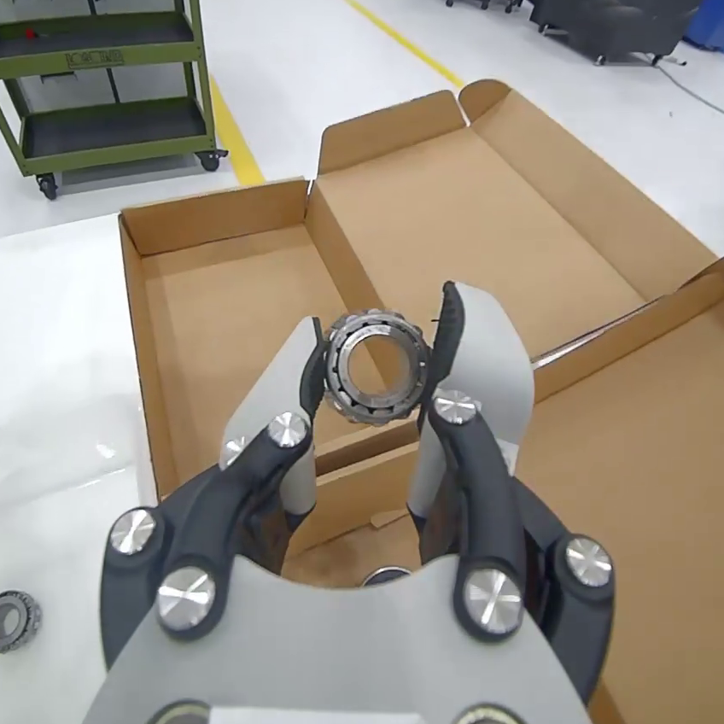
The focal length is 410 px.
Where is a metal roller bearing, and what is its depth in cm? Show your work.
Location: (358, 405)
Edges: (372, 423), (381, 311)
Size in the image = sqrt((381 - 372)**2 + (423 - 311)**2) = 112 px
True size ~ 3.3 cm
Distance from the camera = focal length * true size / size in the image = 410 * 3.3 / 112 = 12.1 cm
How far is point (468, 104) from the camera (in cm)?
47.2
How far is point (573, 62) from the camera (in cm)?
271.5
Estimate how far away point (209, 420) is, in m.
0.361
